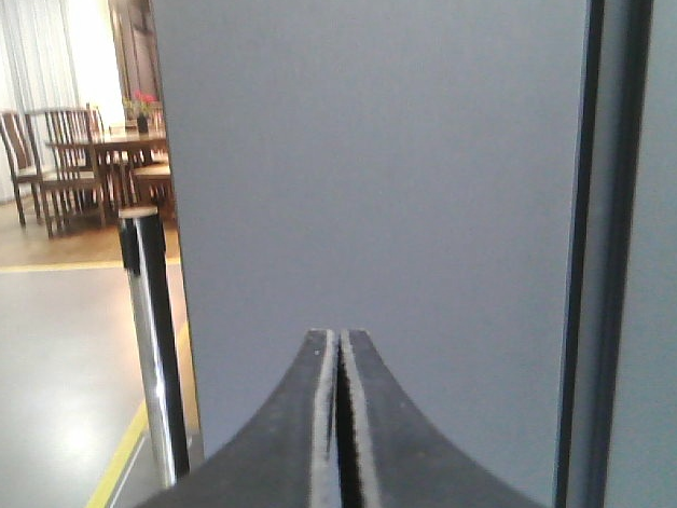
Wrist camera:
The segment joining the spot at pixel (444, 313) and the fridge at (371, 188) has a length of 15.2cm.
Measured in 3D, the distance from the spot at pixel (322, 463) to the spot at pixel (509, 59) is 47.0cm.
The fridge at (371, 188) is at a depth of 51.7cm.
